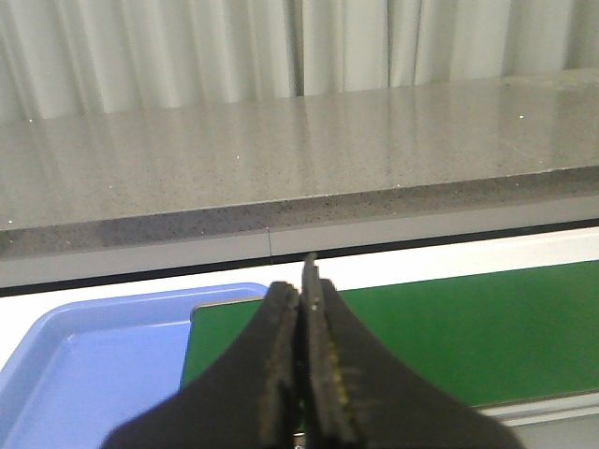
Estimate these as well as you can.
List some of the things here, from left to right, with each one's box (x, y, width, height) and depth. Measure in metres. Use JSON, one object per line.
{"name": "blue plastic tray", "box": [0, 283, 267, 166], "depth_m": 0.465}
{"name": "green board", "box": [183, 261, 416, 144], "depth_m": 0.371}

